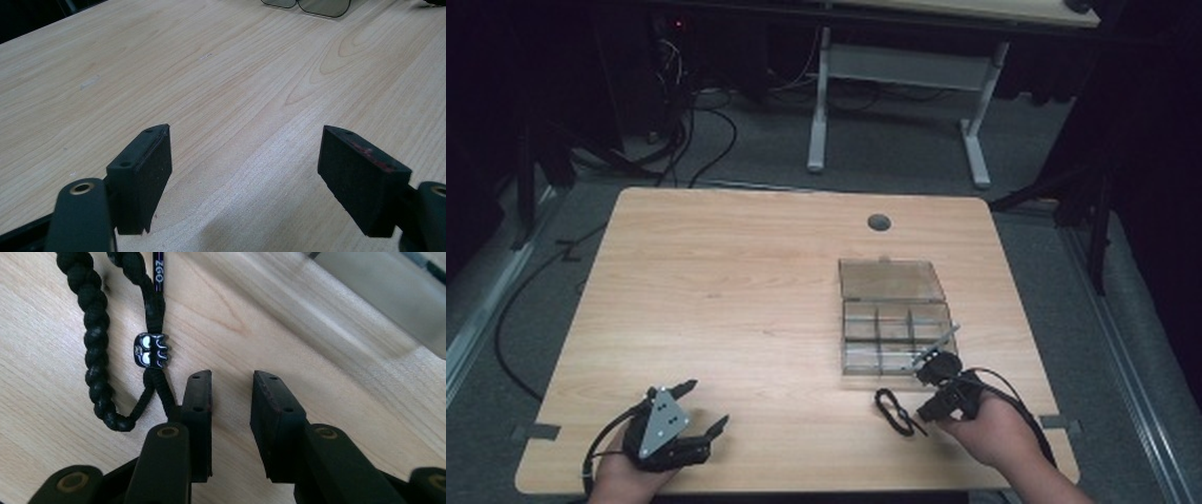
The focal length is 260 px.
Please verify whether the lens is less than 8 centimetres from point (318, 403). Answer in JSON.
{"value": false}
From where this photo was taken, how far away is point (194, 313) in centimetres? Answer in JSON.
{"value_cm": 10.5}
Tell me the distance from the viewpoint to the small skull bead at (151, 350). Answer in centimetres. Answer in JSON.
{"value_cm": 9.9}
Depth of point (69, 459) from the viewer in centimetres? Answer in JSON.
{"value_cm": 11.5}
